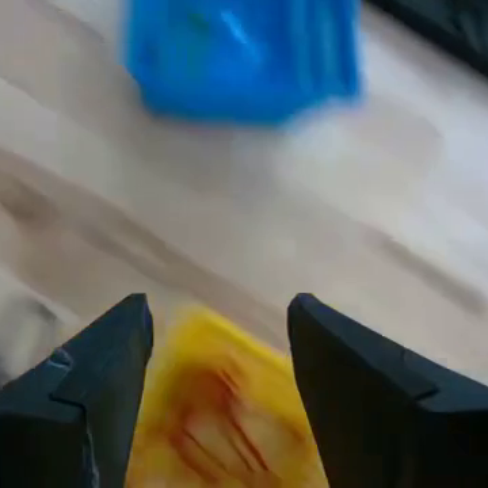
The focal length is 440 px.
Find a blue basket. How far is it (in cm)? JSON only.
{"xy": [236, 60], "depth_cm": 26.9}
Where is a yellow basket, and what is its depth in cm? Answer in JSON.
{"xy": [224, 435], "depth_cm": 21.6}
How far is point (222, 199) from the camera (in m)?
0.249
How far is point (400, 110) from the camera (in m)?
0.282
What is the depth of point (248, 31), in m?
0.274
